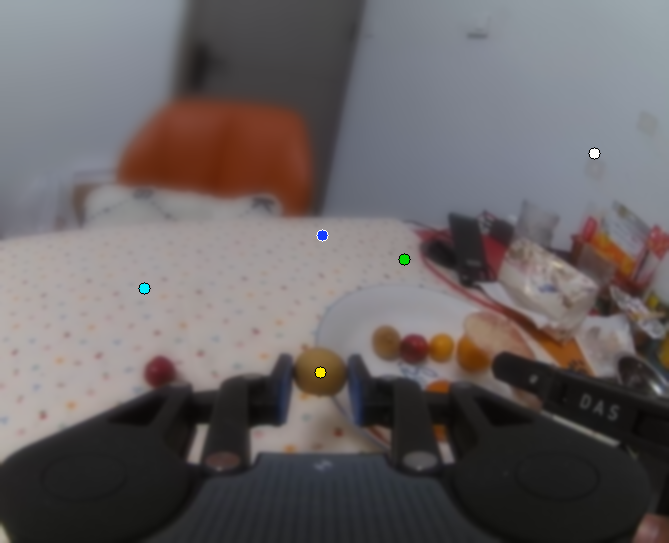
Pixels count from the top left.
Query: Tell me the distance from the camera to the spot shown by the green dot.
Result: Approx. 48.4 cm.
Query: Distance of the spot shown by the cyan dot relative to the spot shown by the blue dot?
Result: Approx. 27.1 cm.
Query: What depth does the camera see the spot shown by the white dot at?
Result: Approx. 62.4 cm.
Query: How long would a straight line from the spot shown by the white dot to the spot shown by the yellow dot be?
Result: Approx. 89.2 cm.
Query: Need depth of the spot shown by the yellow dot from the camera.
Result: Approx. 14.2 cm.
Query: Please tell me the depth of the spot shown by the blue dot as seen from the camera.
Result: Approx. 49.9 cm.
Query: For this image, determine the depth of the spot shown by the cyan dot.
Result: Approx. 30.4 cm.
